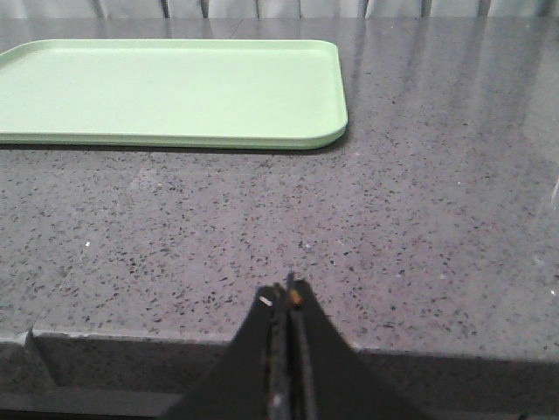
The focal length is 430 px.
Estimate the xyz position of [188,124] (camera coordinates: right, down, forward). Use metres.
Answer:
(-0.071, -0.060, 0.344)

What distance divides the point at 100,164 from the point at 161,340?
164 mm

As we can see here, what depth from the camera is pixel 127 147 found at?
318 mm

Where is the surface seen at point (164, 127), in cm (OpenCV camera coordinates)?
(-8.8, -5.7, 33.9)

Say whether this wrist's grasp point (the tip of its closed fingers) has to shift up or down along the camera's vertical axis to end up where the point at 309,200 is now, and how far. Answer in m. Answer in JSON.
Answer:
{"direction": "up", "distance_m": 0.031}

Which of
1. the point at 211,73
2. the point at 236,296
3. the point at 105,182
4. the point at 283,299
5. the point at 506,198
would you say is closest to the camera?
the point at 283,299

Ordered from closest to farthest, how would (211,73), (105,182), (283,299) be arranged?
(283,299) < (105,182) < (211,73)

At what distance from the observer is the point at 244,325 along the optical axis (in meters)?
0.09

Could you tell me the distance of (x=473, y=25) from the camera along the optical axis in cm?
62.2

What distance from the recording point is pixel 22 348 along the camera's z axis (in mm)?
176

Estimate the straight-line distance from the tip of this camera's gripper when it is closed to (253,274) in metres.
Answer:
0.09

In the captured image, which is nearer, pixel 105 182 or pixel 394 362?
pixel 394 362

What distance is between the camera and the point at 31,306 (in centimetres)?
19.0

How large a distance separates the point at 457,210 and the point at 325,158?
9.4 cm

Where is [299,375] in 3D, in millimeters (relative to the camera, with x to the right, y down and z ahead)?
(4, 31, 77)

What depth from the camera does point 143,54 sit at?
1.688 ft

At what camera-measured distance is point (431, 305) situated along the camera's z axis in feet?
0.61

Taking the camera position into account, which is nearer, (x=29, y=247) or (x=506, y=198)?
(x=29, y=247)

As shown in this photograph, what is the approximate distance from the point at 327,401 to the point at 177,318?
12.9cm

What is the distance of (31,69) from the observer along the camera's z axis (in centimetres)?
47.4

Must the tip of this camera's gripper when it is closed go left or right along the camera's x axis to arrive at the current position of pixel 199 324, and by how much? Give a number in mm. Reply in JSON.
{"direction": "left", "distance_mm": 35}

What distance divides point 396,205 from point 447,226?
0.03 metres

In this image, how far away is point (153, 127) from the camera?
34.0 centimetres

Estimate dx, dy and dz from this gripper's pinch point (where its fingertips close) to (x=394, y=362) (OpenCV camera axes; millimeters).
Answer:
(43, 31, 52)

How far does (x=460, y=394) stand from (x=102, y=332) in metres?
0.15

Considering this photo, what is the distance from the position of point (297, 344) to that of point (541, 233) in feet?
0.64

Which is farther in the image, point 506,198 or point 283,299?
point 506,198
